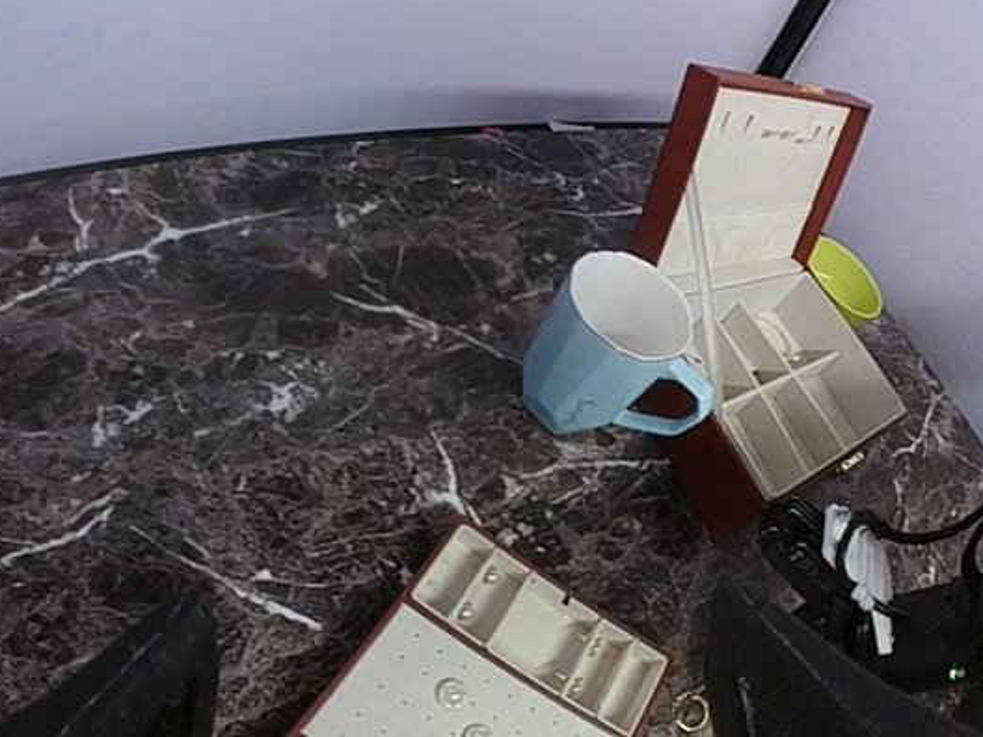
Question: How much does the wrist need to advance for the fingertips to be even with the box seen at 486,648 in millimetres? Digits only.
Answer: 144

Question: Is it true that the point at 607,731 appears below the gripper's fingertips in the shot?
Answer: yes

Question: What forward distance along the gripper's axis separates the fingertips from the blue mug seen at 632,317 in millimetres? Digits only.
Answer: 287

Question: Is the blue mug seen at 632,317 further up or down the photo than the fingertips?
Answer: up

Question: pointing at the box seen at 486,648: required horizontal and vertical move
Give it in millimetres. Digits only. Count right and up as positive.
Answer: (18, -217)

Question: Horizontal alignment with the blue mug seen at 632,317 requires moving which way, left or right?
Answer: right

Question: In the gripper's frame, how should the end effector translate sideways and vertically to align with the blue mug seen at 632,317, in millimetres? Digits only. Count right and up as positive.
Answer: (111, -84)

